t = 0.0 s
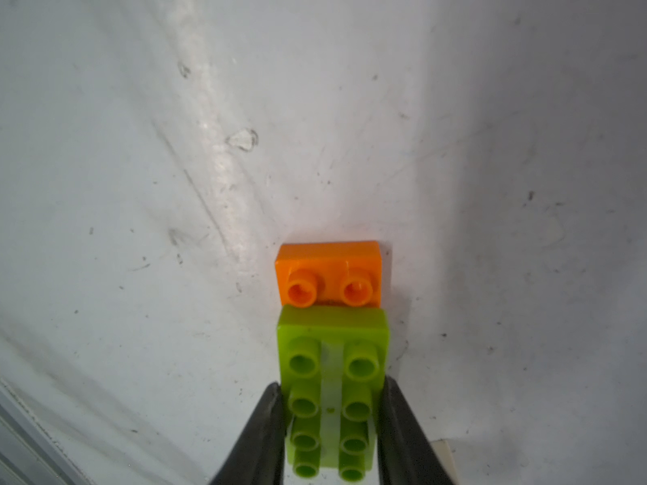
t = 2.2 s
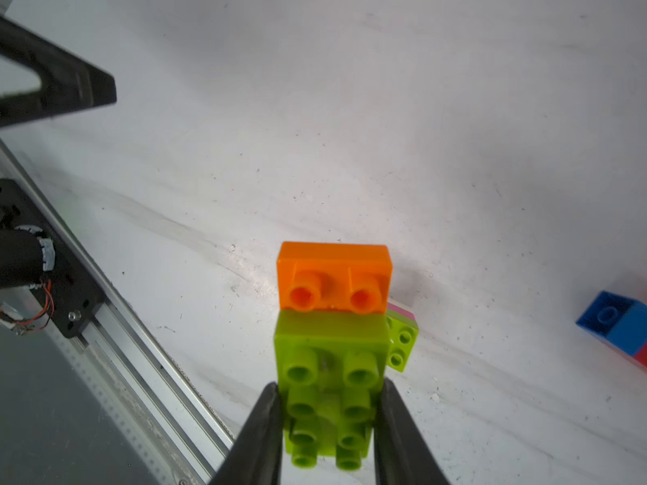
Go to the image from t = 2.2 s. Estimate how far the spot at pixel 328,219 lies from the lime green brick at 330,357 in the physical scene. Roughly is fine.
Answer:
approx 18 centimeters
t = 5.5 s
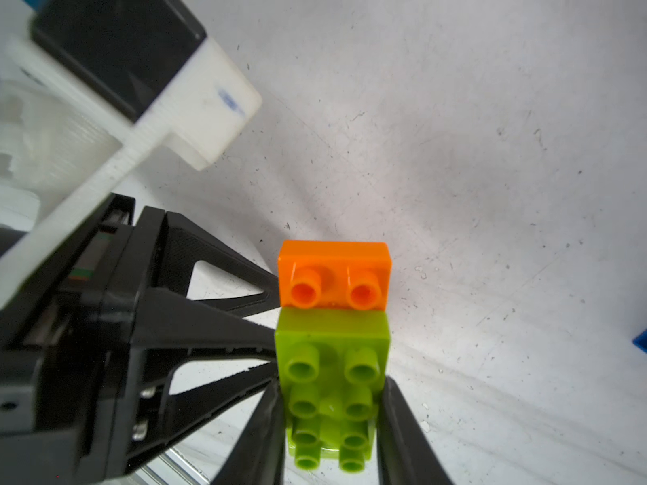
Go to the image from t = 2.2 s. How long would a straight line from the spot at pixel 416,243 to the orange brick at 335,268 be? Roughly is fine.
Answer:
Best guess: 18 centimeters.
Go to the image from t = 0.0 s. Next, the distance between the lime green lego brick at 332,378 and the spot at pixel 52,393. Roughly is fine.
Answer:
Straight line: 13 centimeters.
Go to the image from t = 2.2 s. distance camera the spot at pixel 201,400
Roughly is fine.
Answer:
Looks like 29 centimeters.
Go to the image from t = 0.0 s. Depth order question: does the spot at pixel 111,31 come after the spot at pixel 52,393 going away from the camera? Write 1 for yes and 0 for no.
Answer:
0
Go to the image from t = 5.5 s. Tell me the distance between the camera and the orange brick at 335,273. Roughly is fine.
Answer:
I'd say 8 centimeters.
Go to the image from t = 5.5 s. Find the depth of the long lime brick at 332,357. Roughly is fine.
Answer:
The depth is 8 centimeters.
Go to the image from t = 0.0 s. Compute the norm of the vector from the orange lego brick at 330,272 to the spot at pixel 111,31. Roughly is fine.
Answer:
Around 8 centimeters.
